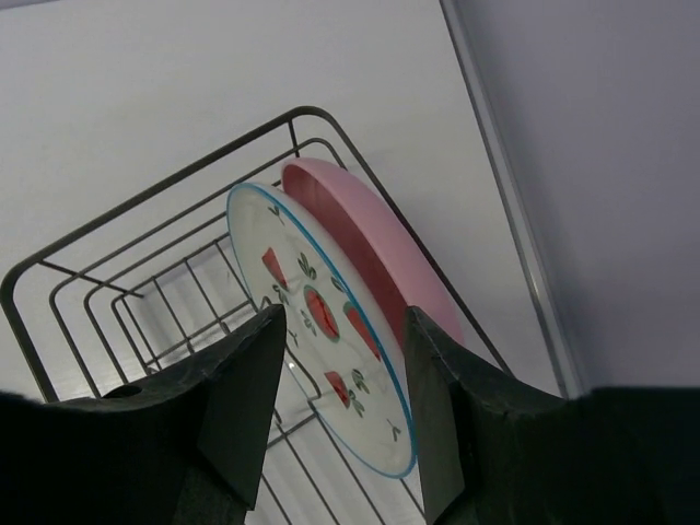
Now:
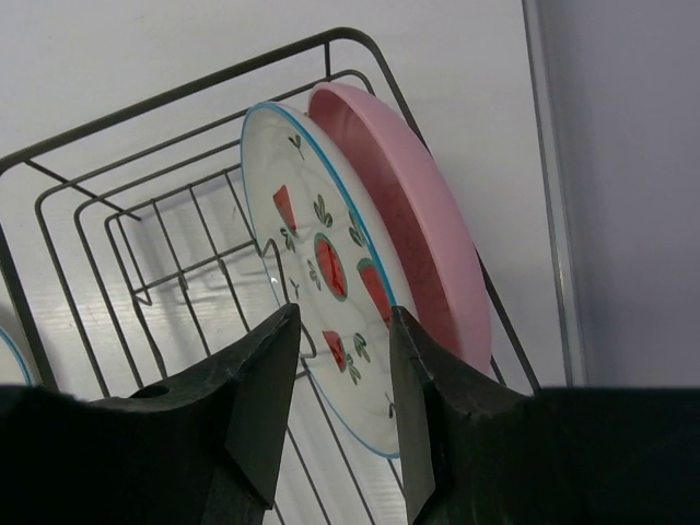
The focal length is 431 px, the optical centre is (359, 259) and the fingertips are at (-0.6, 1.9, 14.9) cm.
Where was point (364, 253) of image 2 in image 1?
[346, 297]
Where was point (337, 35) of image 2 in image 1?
[297, 113]
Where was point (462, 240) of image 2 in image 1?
[426, 274]
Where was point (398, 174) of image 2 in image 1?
[360, 227]
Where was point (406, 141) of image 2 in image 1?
[363, 197]
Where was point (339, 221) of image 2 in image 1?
[321, 273]
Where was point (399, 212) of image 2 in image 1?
[367, 259]
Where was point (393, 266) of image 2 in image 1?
[371, 306]
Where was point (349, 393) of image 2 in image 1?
[357, 427]
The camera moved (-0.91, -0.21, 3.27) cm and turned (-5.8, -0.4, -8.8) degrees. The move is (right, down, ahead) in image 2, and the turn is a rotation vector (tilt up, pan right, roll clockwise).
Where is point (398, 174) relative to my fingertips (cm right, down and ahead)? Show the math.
Same point in image 1: (360, 227)
Lens distortion: small
Corrected for the turn = (360, 227) rotated by (5.8, 0.4, 8.8) degrees = (371, 184)
Disparity in x = 371 − 398 = -27 px
Pixels from centre = 371 − 359 = 12 px
Depth = (focal length × move right − pixels from centre × move ahead) ÷ disparity = (431 × (-0.91) − 12 × 3.27) ÷ (-27) = (-392.21 − 39.24) ÷ (-27) = -431.45 ÷ (-27) = 16.0 cm
Right of the camera = (x − centre x) × depth ÷ focal length = (398 − 359) × 16.0 ÷ 431 = 1.4 cm
Down from the camera = (y − centre y) × depth ÷ focal length = (174 − 259) × 16.0 ÷ 431 = -3.2 cm
Offset = (right, down, depth) − fingertips = (1.4, -3.2, 16.0) − (-0.6, 1.9, 14.9) = (2.0, -5.1, 1.1) cm
Is that point where the fingertips would close? no
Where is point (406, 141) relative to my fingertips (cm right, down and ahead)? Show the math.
Same point in image 1: (363, 197)
Lens distortion: small
Corrected for the turn = (363, 197) rotated by (5.8, 0.4, 8.8) degrees = (379, 153)
Disparity in x = 379 − 406 = -27 px
Pixels from centre = 379 − 359 = 20 px
Depth = (focal length × move right − pixels from centre × move ahead) ÷ disparity = (431 × (-0.91) − 20 × 3.27) ÷ (-27) = (-392.21 − 65.4) ÷ (-27) = -457.61 ÷ (-27) = 16.9 cm
Right of the camera = (x − centre x) × depth ÷ focal length = (406 − 359) × 16.9 ÷ 431 = 1.8 cm
Down from the camera = (y − centre y) × depth ÷ focal length = (141 − 259) × 16.9 ÷ 431 = -4.6 cm
Offset = (right, down, depth) − fingertips = (1.8, -4.6, 16.9) − (-0.6, 1.9, 14.9) = (2.4, -6.5, 2.0) cm
Is that point where the fingertips would close? no
